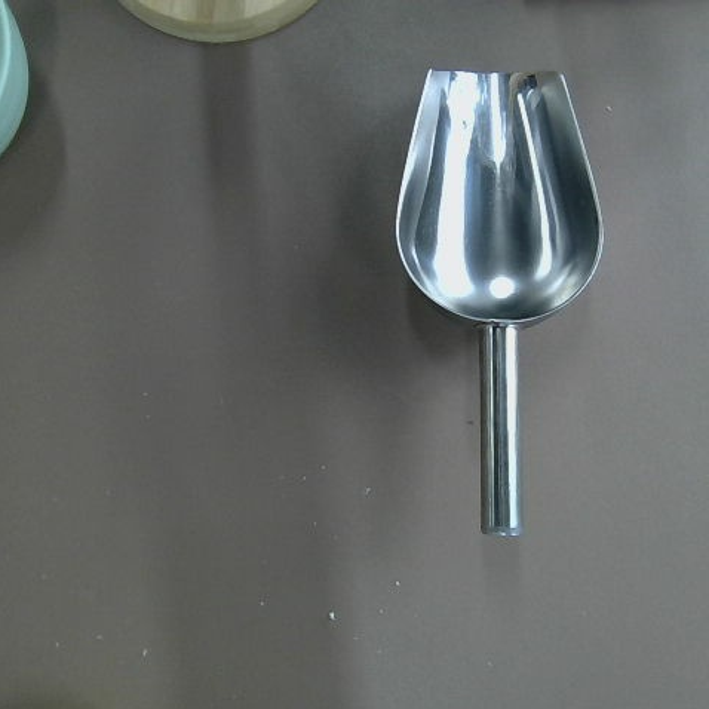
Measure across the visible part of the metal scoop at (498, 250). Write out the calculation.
True span ~ 23.4 cm
Edge pixels: (492, 532), (503, 73)
Span in pixels = sqrt((503 - 492)**2 + (532 - 73)**2) = 459 px
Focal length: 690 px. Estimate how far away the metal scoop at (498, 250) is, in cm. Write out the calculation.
Depth = focal length * true span / span in pixels = 690 * 23.4 / 459 = 35.2 cm
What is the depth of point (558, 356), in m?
0.359
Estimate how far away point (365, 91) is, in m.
0.372
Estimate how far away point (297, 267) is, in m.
0.365
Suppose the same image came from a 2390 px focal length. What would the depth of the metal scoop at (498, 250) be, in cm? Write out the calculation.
Depth = focal length * true span / span in pixels = 2390 * 23.4 / 459 = 121.8 cm
